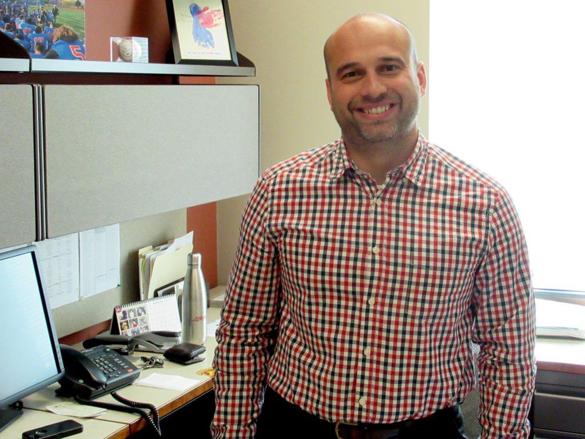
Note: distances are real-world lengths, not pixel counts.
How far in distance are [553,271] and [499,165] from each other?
461 mm

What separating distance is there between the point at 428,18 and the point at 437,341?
1.64m

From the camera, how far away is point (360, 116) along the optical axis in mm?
1531

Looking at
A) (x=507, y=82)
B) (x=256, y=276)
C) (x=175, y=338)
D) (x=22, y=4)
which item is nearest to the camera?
(x=256, y=276)

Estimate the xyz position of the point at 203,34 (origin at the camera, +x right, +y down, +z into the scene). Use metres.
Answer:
(-0.31, -0.65, 2.54)

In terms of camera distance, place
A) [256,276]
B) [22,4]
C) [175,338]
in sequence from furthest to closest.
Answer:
[175,338], [22,4], [256,276]

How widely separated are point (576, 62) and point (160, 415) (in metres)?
1.97

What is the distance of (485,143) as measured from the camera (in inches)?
111

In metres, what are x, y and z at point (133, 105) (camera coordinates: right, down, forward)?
(-0.44, -0.32, 2.01)

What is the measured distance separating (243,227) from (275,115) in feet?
5.00

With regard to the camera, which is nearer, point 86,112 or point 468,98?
point 86,112

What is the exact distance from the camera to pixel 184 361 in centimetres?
216

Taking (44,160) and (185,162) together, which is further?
(185,162)

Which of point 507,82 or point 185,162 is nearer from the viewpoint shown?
point 185,162

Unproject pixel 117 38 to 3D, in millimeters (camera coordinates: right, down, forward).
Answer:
(-519, -538, 2143)

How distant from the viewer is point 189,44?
97.8 inches

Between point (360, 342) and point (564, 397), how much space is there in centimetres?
103

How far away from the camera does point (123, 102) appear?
197cm

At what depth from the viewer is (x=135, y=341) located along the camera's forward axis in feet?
7.52

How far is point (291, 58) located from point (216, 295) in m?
1.03

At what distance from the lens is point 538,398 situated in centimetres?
223

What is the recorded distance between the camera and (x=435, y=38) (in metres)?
2.83

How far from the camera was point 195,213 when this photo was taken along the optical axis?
9.88 ft
